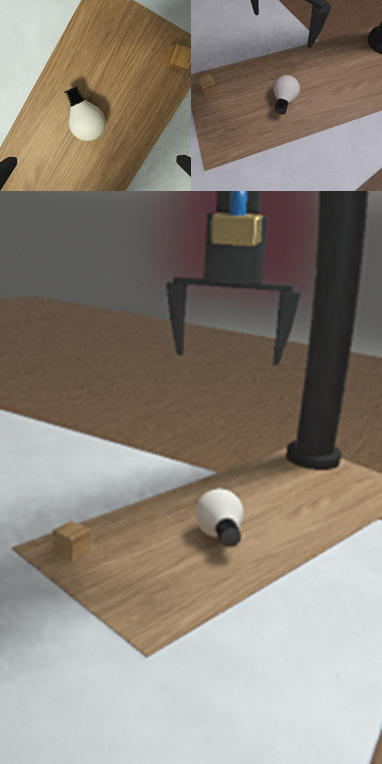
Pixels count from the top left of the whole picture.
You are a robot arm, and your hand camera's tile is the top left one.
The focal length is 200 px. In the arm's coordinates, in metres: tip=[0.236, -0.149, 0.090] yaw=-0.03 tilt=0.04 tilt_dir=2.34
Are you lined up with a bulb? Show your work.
Bulb: pixel (84, 117)
Spot straight below the gripper: (90, 111)
Offset right in the image: about -0.010 m
Offset up in the image: about -0.007 m
Image right, in the arm's axes = (cos(yaw), sin(yaw)) = (cos(-0.03), sin(-0.03)) = (1.000, -0.030)
Image up, in the arm's axes = (-sin(yaw), cos(yaw)) = (0.030, 1.000)
Move = offset right * image right + offset up * image up = -0.010 * (1.000, -0.030) + (-0.007) * (0.030, 1.000) = (-0.010, -0.007) m
Goal = tip + move = (0.236, -0.149) + (-0.010, -0.007) = (0.226, -0.156) m
Distance to move = sqrt((-0.010)^2 + (-0.007)^2) = 0.012 m
Lined up (within 0.02 m)? 0.012 < 0.02, so yes
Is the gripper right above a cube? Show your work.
Cube: pixel (179, 57)
Spot straight below the gripper: (90, 111)
Offset right in the image: about 0.138 m
Offset up in the image: about 0.080 m
Image right, in the arm's axes = (cos(yaw), sin(yaw)) = (cos(-0.03), sin(-0.03)) = (1.000, -0.030)
Image up, in the arm's axes = (-sin(yaw), cos(yaw)) = (0.030, 1.000)
Move = offset right * image right + offset up * image up = 0.138 * (1.000, -0.030) + 0.080 * (0.030, 1.000) = (0.140, 0.076) m
Goal = tip + move = (0.236, -0.149) + (0.140, 0.076) = (0.376, -0.073) m
Distance to move = sqrt(0.140^2 + 0.076^2) = 0.159 m
Lined up (within 0.02 m)? 0.159 >= 0.02, so no
